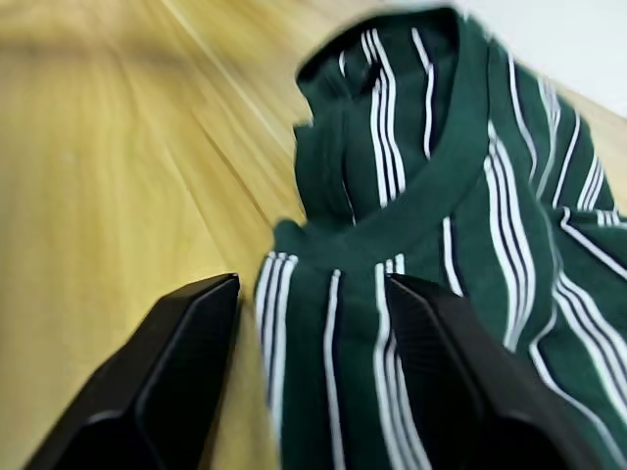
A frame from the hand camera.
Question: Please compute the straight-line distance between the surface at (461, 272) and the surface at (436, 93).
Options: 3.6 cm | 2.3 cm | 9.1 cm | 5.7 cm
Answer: 9.1 cm

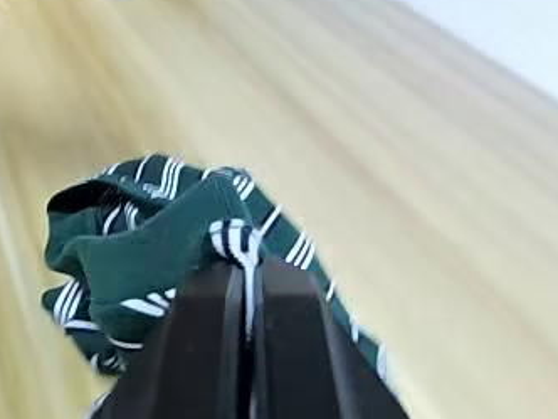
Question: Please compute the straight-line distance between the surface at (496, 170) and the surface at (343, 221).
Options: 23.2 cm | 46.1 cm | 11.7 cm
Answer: 23.2 cm

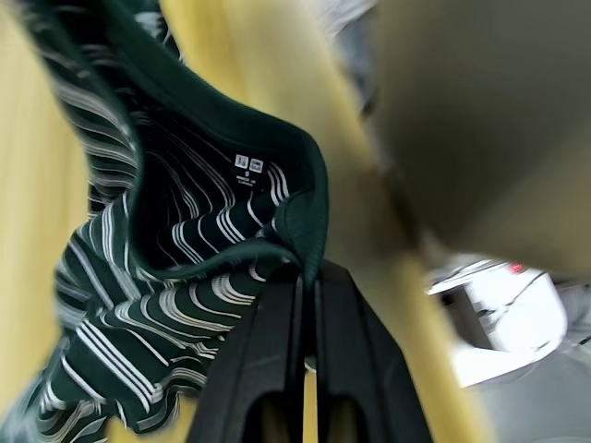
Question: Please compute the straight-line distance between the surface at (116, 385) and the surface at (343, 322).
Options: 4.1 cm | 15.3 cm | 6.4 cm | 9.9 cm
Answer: 15.3 cm

